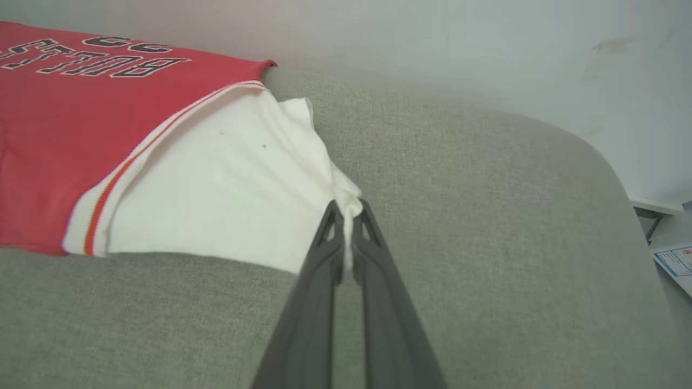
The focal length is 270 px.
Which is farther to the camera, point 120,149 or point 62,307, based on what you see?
point 120,149

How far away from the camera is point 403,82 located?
419mm

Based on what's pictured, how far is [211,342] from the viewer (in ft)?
0.45

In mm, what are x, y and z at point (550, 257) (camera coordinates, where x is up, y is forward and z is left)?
(-51, 198, -158)

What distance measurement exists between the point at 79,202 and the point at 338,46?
35.0cm

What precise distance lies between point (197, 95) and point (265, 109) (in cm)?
6.5

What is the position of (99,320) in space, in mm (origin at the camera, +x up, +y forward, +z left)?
(-68, 131, 128)

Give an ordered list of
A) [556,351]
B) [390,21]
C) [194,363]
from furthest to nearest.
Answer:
[390,21], [556,351], [194,363]

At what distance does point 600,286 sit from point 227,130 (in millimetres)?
308

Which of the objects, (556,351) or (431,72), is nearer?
(556,351)

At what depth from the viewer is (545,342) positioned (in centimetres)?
16.5

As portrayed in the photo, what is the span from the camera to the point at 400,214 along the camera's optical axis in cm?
19.2

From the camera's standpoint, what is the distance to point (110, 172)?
0.545 ft

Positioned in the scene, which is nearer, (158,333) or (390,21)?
(158,333)

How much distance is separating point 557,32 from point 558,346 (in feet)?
1.23

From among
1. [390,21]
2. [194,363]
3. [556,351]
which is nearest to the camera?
[194,363]

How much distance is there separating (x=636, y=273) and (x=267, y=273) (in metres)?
0.30

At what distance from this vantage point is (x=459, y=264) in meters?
0.18

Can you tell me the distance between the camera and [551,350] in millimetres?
164

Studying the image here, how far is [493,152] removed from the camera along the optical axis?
0.799 ft

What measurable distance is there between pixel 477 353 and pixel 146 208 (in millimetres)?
224

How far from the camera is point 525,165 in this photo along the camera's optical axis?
24.4cm

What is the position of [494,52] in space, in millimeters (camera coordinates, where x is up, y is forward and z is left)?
(194, 362, -210)
